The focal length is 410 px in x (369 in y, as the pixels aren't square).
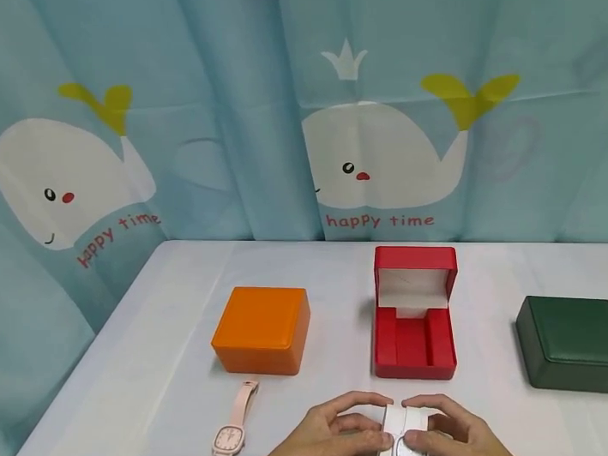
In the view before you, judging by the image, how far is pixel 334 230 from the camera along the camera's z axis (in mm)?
712

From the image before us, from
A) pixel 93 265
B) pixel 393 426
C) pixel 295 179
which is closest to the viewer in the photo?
pixel 393 426

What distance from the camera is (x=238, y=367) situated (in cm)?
54.1

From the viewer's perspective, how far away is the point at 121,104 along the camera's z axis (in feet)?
1.96

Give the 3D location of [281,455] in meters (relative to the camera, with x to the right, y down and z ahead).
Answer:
(-0.020, 0.228, 0.363)

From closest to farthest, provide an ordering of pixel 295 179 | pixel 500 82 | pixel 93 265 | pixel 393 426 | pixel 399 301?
pixel 393 426 → pixel 500 82 → pixel 399 301 → pixel 295 179 → pixel 93 265

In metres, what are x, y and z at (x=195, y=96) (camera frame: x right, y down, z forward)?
(-0.142, -0.193, 0.564)

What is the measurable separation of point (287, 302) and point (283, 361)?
0.273 ft

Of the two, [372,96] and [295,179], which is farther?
[295,179]

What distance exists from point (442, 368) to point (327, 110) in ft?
1.28

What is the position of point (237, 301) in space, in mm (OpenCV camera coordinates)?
(-88, 109, 551)

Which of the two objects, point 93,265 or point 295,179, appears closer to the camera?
point 295,179

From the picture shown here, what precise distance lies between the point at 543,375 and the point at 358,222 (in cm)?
37.0

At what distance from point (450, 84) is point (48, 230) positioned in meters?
0.60

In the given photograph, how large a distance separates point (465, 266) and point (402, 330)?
18.6 cm

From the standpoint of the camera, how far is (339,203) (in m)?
0.65

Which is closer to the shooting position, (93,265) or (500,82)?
(500,82)

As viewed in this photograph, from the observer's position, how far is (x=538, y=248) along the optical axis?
0.65 meters

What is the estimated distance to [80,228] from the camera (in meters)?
0.69

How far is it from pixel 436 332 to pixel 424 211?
0.23 metres

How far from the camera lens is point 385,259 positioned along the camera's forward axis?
19.20 inches

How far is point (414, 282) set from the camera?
21.66 inches

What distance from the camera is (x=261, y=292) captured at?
55.6cm
